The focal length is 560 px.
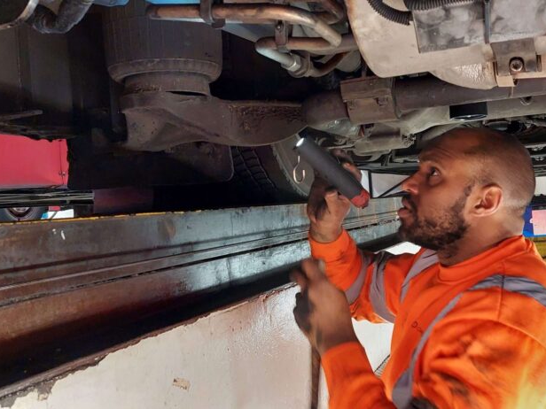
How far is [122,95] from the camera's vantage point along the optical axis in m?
1.51

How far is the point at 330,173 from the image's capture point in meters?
1.48

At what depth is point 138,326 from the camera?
126cm

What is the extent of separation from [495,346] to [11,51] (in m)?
1.51

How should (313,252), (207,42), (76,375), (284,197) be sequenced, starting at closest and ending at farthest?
1. (76,375)
2. (207,42)
3. (313,252)
4. (284,197)

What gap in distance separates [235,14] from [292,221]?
1182mm

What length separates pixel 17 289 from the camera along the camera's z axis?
105cm

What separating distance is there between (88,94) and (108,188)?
0.33 metres

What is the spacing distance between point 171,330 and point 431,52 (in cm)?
78

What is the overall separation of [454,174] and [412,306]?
1.18 ft

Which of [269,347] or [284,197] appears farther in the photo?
[284,197]

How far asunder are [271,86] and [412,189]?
66 centimetres

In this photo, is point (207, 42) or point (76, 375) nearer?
point (76, 375)

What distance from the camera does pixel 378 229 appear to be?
3460 mm

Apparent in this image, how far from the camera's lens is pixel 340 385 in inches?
47.9

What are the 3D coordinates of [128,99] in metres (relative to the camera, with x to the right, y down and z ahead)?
(-0.37, -0.27, 1.48)

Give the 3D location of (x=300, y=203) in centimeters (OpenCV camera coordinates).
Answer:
(11, -1, 227)

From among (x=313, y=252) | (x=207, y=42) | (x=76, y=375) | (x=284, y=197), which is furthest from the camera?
(x=284, y=197)

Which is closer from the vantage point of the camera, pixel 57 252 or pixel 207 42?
pixel 57 252

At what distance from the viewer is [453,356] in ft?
3.48

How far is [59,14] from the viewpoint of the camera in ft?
3.48

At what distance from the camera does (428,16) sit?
0.92m

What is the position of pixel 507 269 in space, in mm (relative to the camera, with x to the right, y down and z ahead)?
(534, 148, 1253)
